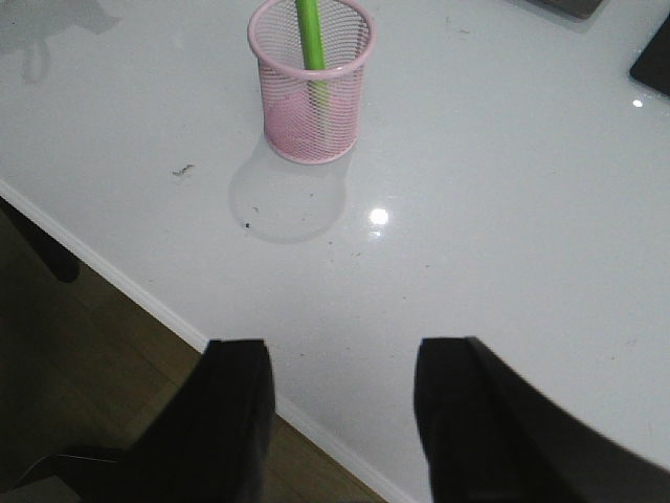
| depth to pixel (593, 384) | 13.7 inches |
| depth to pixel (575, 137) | 18.0 inches |
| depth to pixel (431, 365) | 4.0 inches |
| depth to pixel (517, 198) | 16.6 inches |
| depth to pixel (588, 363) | 14.0 inches |
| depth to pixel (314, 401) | 13.1 inches |
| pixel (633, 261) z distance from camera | 15.6 inches |
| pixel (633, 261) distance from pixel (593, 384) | 4.3 inches |
